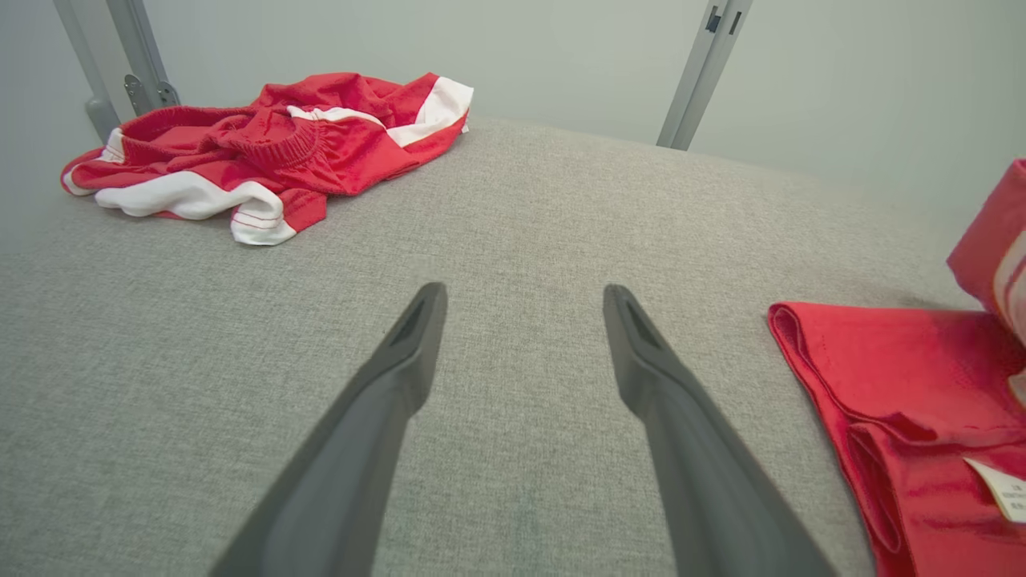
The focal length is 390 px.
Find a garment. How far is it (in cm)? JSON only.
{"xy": [333, 133], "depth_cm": 28.6}
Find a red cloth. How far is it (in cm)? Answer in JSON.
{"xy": [902, 369], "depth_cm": 21.3}
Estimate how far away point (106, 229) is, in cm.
23.0
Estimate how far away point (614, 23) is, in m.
0.648
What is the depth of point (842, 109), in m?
0.723
